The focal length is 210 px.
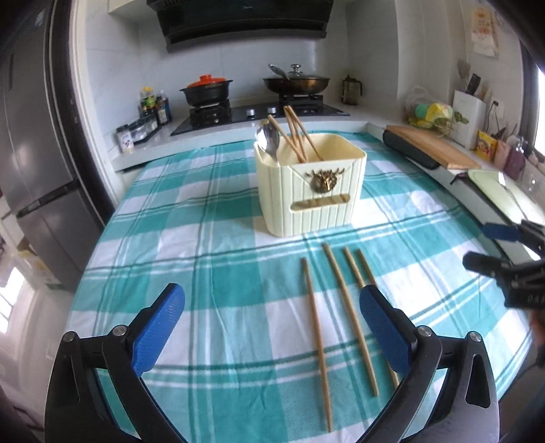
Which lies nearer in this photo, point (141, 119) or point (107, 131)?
point (107, 131)

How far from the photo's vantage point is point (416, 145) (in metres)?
0.483

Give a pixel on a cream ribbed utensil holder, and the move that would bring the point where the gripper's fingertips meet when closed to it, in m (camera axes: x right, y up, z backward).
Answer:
(310,191), offset (0.056, 0.083, -0.159)

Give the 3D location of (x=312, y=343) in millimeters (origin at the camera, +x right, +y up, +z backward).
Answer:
(47, -132, -207)

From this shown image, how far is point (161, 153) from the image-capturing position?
662 mm

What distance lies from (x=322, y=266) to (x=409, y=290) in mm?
135

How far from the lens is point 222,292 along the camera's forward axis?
26.6cm

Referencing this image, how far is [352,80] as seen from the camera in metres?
0.950

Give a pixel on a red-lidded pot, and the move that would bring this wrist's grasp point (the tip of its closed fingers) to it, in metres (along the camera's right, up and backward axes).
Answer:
[206, 90], offset (-0.277, 0.615, -0.612)

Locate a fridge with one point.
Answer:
(41, 170)

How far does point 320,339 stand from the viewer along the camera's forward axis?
207 millimetres

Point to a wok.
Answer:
(296, 83)

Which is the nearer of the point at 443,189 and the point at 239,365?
the point at 239,365

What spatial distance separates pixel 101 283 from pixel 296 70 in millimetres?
1084

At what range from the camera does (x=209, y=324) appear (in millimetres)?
232

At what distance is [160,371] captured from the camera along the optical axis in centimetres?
17.9

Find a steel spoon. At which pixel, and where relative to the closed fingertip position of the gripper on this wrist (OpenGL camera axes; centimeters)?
(267, 138), offset (-0.5, 18.3, -20.6)

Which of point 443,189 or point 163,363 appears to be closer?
point 163,363

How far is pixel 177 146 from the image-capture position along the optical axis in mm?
660

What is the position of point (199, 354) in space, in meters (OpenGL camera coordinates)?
(-0.083, -0.149, -0.201)

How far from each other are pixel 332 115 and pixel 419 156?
432 millimetres

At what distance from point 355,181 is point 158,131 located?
38.12 inches
